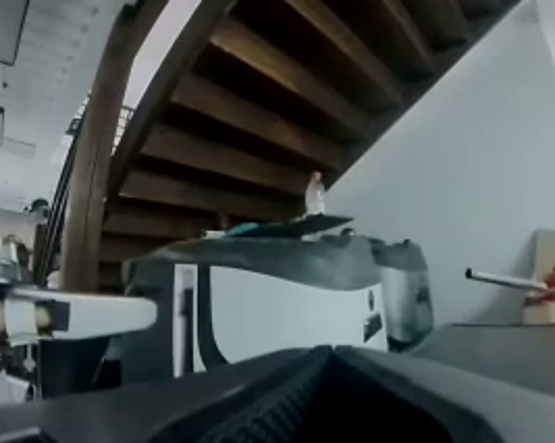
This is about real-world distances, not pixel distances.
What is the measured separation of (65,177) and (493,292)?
8.834 feet

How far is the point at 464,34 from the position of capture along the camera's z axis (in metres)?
1.408

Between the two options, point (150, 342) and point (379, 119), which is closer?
point (150, 342)

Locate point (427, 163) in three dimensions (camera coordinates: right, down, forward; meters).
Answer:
(0.863, -0.333, 1.655)

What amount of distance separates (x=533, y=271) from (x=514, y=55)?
1.246 metres

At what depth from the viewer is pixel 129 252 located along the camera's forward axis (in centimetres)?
181.7

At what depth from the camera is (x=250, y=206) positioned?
1938mm

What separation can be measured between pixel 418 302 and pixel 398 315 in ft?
0.775

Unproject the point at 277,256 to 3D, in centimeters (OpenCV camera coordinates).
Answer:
(-0.1, 7.4, 65.6)

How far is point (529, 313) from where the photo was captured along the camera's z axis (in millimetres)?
732

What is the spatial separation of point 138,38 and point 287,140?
89.5 centimetres

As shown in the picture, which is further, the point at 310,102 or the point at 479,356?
the point at 310,102

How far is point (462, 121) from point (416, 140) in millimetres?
294

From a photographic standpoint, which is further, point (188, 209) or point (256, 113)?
point (188, 209)

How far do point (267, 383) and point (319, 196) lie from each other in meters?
0.924

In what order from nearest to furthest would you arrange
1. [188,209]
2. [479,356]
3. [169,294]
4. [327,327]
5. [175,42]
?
[479,356]
[327,327]
[169,294]
[175,42]
[188,209]

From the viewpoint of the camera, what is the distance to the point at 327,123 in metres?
1.688

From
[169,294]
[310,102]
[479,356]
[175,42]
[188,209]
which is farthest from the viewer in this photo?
[188,209]

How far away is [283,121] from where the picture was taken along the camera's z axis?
158.0 cm

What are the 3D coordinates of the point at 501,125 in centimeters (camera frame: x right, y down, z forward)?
(122.1, -51.7, 138.9)

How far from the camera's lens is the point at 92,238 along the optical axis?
4.517ft

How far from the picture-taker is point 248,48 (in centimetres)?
113.9

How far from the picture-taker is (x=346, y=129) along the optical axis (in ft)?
5.707
